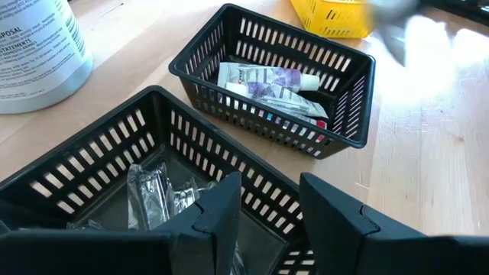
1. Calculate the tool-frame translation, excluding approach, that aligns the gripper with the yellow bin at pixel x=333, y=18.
95 mm to the right and 92 mm up
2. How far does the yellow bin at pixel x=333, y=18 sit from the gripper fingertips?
about 270 mm
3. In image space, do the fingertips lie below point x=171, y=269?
no
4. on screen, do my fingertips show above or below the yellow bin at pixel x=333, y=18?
below
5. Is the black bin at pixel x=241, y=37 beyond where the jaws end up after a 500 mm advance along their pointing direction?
no
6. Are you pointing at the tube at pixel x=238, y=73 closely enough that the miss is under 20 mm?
no
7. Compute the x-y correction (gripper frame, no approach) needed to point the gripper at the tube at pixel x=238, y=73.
19 mm to the left and 33 mm up
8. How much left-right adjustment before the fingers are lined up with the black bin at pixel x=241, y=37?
16 mm to the left
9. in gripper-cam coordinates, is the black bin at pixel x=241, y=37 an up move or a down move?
up
